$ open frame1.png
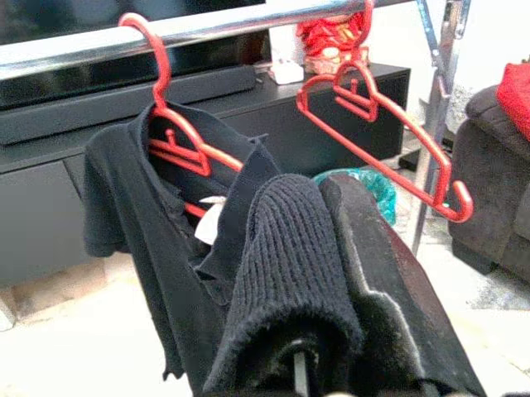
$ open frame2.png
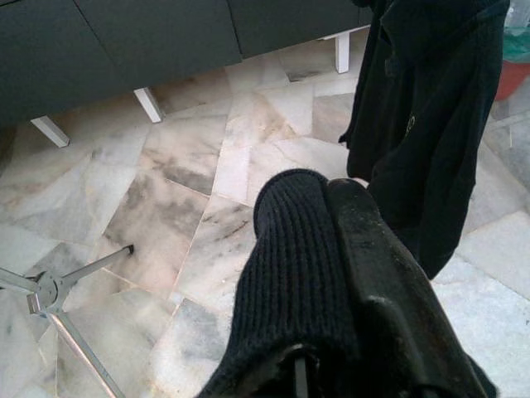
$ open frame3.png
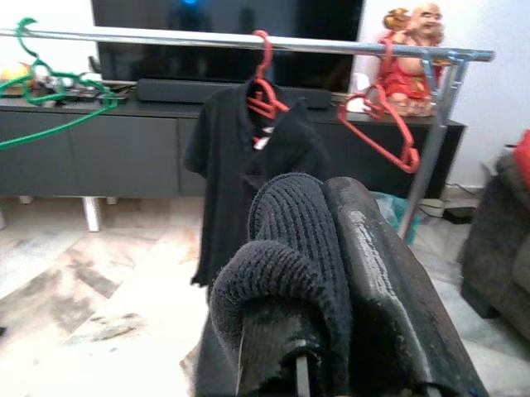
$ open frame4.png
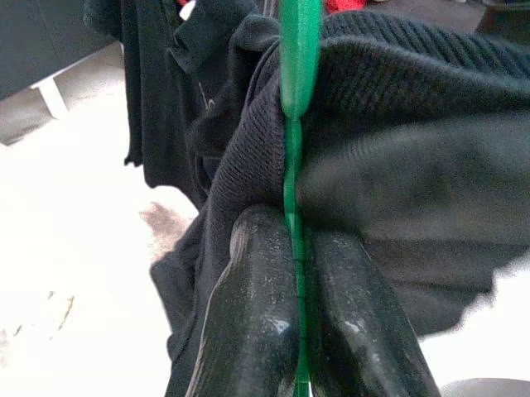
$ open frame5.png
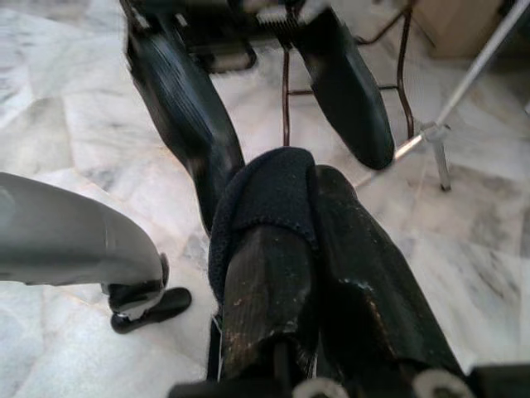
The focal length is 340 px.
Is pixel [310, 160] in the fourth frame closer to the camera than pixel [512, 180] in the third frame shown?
yes
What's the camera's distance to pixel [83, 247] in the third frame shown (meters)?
1.284 meters
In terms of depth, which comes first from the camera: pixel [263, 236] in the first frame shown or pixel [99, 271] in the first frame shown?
pixel [263, 236] in the first frame shown
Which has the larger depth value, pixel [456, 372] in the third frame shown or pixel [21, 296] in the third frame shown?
pixel [21, 296] in the third frame shown
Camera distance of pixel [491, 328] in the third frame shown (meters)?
1.069 meters
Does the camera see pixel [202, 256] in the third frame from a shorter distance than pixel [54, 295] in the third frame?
yes
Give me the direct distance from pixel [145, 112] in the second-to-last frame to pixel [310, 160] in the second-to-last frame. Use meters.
0.607 meters
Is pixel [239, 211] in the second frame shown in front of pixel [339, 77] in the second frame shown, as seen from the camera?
yes
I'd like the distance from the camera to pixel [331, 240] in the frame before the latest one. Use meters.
0.070 meters
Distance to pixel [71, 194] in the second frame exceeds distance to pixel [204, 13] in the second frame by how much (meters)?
0.231 meters
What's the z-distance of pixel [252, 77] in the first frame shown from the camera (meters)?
1.098 meters
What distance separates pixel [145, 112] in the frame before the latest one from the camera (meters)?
0.616 meters
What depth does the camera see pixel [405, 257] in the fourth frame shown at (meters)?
0.098 meters
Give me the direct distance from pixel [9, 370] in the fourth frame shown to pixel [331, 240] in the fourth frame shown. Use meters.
0.928 meters
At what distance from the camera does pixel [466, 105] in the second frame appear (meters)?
0.310 meters
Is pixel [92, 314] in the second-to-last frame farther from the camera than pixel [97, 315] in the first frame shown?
no
